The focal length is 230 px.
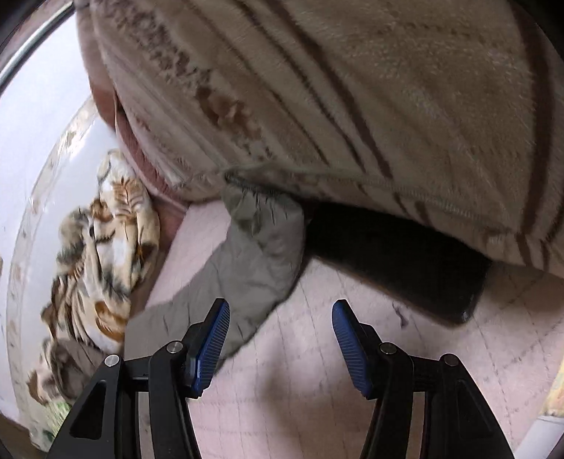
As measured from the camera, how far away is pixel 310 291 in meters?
0.192

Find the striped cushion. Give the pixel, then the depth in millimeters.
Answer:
[357,100], 69 millimeters

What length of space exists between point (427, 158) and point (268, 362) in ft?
0.637

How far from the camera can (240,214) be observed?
0.223 metres

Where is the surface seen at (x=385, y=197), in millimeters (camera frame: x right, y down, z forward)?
(55, -18, 110)

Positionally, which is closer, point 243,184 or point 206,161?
point 243,184

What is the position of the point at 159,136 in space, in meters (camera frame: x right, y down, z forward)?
(-0.191, -0.149, 0.297)

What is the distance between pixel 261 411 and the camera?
0.151 meters

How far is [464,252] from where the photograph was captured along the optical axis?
10.4 centimetres

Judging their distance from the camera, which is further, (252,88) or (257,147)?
(257,147)

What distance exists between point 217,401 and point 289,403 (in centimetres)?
10.3

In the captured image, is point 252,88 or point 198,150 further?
point 198,150

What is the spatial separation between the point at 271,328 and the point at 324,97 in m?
0.190

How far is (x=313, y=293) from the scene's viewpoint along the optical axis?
0.620 ft

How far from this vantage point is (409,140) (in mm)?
69

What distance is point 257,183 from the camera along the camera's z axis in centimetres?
20.8

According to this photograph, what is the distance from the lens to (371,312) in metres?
0.145

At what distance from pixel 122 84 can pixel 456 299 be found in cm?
41.0
